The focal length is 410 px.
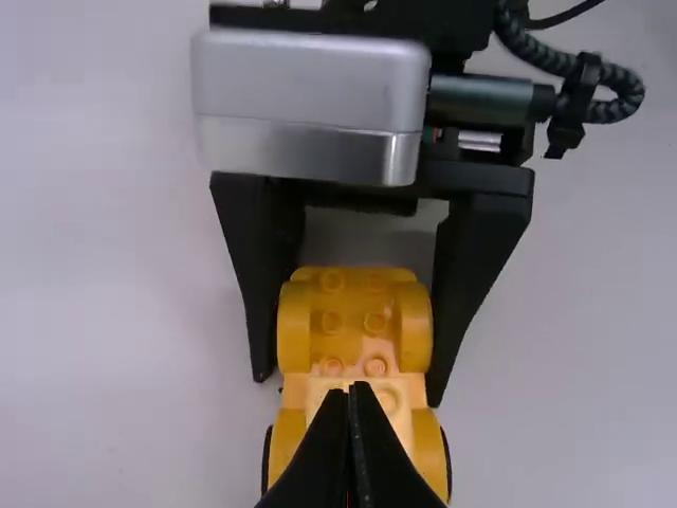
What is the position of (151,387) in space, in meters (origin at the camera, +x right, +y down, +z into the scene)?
(-0.078, 0.052, 0.163)

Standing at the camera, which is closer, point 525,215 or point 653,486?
point 525,215

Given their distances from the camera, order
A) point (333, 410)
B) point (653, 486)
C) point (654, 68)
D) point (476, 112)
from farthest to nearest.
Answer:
point (654, 68), point (653, 486), point (476, 112), point (333, 410)

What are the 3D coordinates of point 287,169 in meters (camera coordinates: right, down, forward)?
(-0.014, -0.020, 0.093)

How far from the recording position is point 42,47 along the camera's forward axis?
24.1cm

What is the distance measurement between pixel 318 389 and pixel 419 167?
78mm

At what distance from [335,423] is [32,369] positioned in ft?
0.506

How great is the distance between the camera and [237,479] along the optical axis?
0.151 metres

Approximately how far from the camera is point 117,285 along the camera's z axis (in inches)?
7.12

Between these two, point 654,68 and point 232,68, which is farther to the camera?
point 654,68

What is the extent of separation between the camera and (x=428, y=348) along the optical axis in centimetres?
14.4

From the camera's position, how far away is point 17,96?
224 mm

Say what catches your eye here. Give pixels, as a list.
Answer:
- pale block [388, 398]

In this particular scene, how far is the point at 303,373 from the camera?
139 millimetres

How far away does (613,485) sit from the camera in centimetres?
15.8

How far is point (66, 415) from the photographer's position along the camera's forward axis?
0.157 m

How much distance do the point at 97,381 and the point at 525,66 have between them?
28.8cm

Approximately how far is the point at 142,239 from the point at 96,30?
0.155 metres
